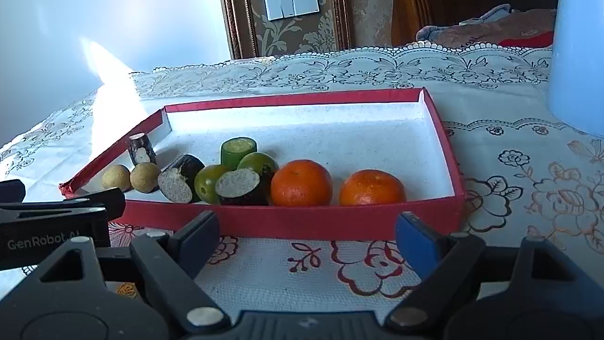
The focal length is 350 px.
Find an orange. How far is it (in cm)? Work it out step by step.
Location: (300, 182)
Edge pixels: (270, 183), (331, 183)
Span in the image = 331 - 270 = 61 px
True span ≈ 4.1 cm
Depth = focal length * true span / span in the image = 350 * 4.1 / 61 = 23.5 cm
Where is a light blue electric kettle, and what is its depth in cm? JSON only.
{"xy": [603, 107], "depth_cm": 26.6}
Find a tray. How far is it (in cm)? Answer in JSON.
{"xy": [388, 130], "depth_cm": 34.5}
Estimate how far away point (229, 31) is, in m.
0.928
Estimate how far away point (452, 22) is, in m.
1.257
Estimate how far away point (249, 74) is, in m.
0.628
